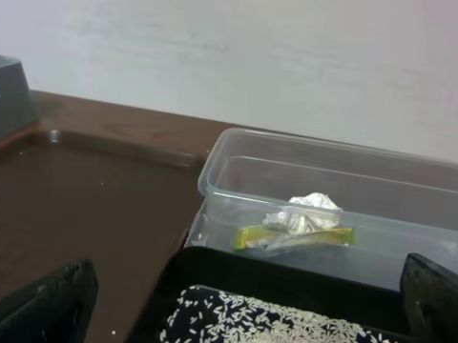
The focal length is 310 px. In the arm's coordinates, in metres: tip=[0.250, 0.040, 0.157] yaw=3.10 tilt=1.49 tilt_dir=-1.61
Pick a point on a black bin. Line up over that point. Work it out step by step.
Black bin: pixel (207, 272)
Going straight down, the gripper lands: below the image
Offset right in the image ~ -0.020 m
Offset up in the image ~ 0.124 m
Image right, in the arm's axes = (cos(yaw), sin(yaw)) = (cos(3.10), sin(3.10)) = (-0.999, 0.042)
Image up, in the arm's axes = (-sin(yaw), cos(yaw)) = (-0.042, -0.999)
Move = offset right * image right + offset up * image up = -0.020 * (-0.999, 0.042) + 0.124 * (-0.042, -0.999) = (0.015, -0.125) m
Target = tip + move = (0.250, 0.040) + (0.015, -0.125) = (0.265, -0.085) m
Length of the move = sqrt(0.015**2 + (-0.125)**2) = 0.126 m
Lined up already (within 0.02 m)? 0.126 >= 0.02, so no
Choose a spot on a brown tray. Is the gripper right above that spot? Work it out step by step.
Brown tray: pixel (45, 210)
Going straight down, the gripper lands: below the image
Offset right in the image ~ -0.213 m
Offset up in the image ~ 0.212 m
Image right, in the arm's axes = (cos(yaw), sin(yaw)) = (cos(3.10), sin(3.10)) = (-0.999, 0.042)
Image up, in the arm's axes = (-sin(yaw), cos(yaw)) = (-0.042, -0.999)
Move = offset right * image right + offset up * image up = -0.213 * (-0.999, 0.042) + 0.212 * (-0.042, -0.999) = (0.204, -0.221) m
Target = tip + move = (0.250, 0.040) + (0.204, -0.221) = (0.454, -0.181) m
Length of the move = sqrt(0.204**2 + (-0.221)**2) = 0.301 m
Lined up (within 0.02 m)? 0.301 >= 0.02, so no
